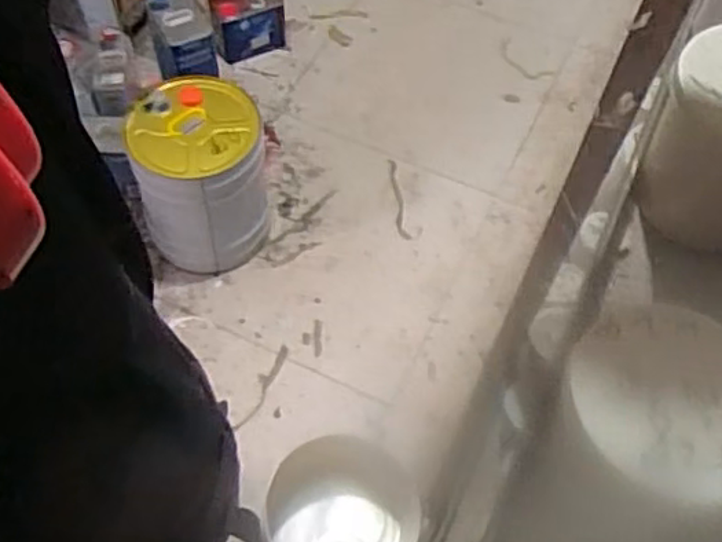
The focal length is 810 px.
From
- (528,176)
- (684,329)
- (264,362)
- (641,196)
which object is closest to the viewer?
(684,329)

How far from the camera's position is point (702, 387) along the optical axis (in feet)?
0.907

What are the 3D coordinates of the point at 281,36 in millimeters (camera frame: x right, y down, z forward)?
(-224, -658, 2271)

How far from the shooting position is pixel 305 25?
2326mm

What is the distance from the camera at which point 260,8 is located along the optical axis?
2.176 m

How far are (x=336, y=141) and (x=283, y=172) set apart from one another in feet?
0.599

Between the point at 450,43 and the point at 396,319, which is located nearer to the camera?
the point at 396,319

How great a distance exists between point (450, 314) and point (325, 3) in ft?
3.560

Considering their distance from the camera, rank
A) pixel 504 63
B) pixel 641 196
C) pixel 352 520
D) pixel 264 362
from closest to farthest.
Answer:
pixel 641 196 < pixel 352 520 < pixel 264 362 < pixel 504 63

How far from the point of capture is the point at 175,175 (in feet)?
5.135

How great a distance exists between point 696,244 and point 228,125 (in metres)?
1.368

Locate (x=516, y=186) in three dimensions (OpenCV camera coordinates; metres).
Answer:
(0.388, -0.211, 2.028)

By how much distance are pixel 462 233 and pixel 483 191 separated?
0.149m

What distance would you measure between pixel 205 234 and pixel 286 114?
0.561 meters

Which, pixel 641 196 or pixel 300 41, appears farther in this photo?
pixel 300 41

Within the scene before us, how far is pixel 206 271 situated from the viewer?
181.6 cm

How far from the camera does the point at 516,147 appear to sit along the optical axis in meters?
2.078

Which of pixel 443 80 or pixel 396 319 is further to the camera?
pixel 443 80

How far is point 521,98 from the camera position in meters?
2.154

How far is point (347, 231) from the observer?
1908 millimetres

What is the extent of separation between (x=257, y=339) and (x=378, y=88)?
0.837m

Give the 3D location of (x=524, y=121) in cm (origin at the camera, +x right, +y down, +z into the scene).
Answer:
(42.6, -38.9, 211.6)

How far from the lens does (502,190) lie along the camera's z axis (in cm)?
203.5
